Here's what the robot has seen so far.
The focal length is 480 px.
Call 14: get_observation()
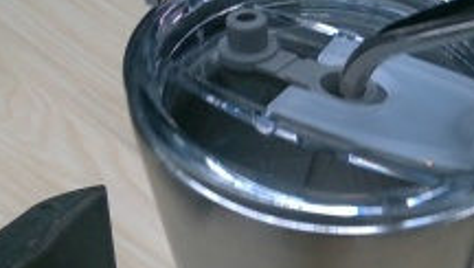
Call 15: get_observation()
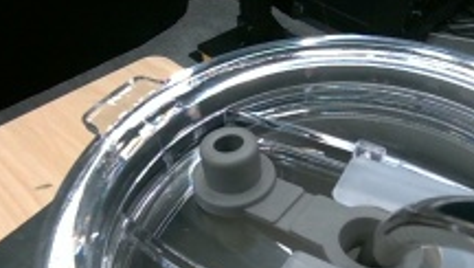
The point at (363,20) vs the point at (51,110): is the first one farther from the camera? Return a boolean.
True

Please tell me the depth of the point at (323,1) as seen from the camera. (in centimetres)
I'd say 164.1 centimeters.

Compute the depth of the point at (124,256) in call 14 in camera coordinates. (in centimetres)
It's roughly 25.7 centimeters from the lens.

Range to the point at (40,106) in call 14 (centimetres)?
It's about 35.0 centimeters away.

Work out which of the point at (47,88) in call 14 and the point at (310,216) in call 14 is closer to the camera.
The closer one is the point at (310,216) in call 14.

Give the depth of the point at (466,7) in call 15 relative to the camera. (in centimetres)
Roughly 182.9 centimeters.

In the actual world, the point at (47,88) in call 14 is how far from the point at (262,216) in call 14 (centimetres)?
Best guess: 31.2 centimeters.

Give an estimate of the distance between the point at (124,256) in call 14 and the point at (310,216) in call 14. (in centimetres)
~19.4 centimeters

